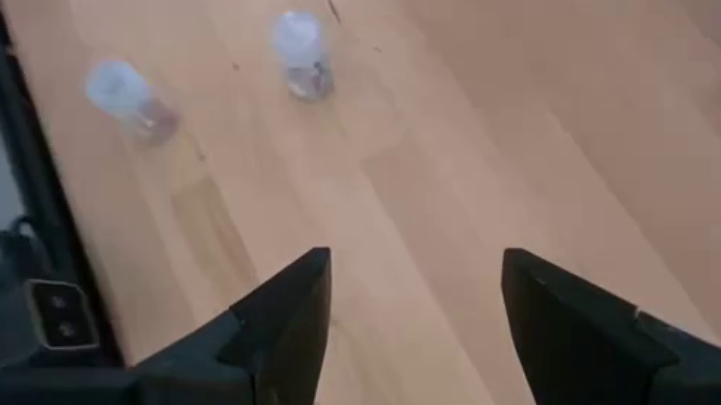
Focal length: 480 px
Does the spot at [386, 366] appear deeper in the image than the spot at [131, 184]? No
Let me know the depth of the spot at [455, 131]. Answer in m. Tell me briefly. Its depth is about 0.335 m.
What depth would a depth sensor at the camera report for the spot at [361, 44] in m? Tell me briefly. The depth is 0.360 m.
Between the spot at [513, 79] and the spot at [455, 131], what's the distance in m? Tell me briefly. About 0.060 m, straight-line.
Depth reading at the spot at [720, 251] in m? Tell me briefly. 0.300 m from the camera.
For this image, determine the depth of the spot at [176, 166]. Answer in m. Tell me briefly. It's about 0.344 m away.
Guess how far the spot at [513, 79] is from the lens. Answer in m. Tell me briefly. Roughly 0.343 m.
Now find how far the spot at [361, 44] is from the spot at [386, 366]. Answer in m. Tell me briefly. 0.230 m or so.
